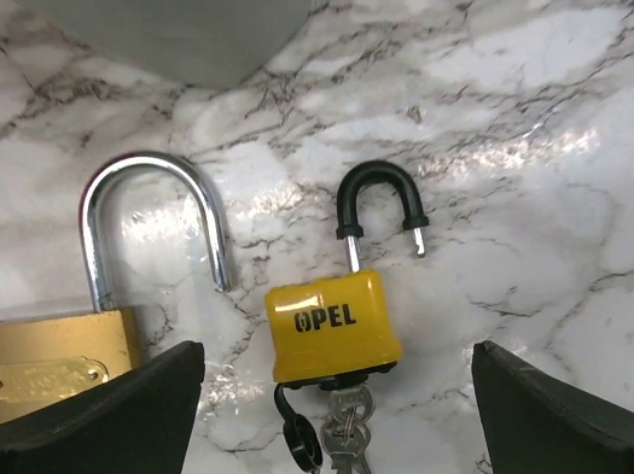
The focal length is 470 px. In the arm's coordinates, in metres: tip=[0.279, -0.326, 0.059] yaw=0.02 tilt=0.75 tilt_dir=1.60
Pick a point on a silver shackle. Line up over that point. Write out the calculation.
Silver shackle: at (134, 162)
Where the gripper would land: (339, 339)
Error right in the picture: about -0.081 m
Error up in the picture: about 0.066 m
Picture right, in the arm's axes = (cos(yaw), sin(yaw)) = (cos(0.02), sin(0.02)) = (1.000, 0.020)
Picture up, in the arm's axes = (-sin(yaw), cos(yaw)) = (-0.020, 1.000)
Move = error right * picture right + error up * picture up = -0.081 * (1.000, 0.020) + 0.066 * (-0.020, 1.000) = (-0.082, 0.064) m
New position = tip + move = (0.279, -0.326) + (-0.082, 0.064) = (0.197, -0.262) m
Length of the move = sqrt((-0.082)^2 + 0.064^2) = 0.104 m
Already lined up (within 0.02 m)? 0.104 >= 0.02, so no
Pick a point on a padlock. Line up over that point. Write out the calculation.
Padlock: at (33, 363)
Where the gripper would land: (339, 339)
Error right in the picture: about -0.124 m
Error up in the picture: about -0.013 m
Picture right, in the arm's axes = (cos(yaw), sin(yaw)) = (cos(0.02), sin(0.02)) = (1.000, 0.020)
Picture up, in the arm's axes = (-sin(yaw), cos(yaw)) = (-0.020, 1.000)
Move = error right * picture right + error up * picture up = -0.124 * (1.000, 0.020) + (-0.013) * (-0.020, 1.000) = (-0.124, -0.015) m
New position = tip + move = (0.279, -0.326) + (-0.124, -0.015) = (0.155, -0.341) m
Length of the move = sqrt((-0.124)^2 + (-0.015)^2) = 0.125 m
Already lined up (within 0.02 m)? 0.125 >= 0.02, so no
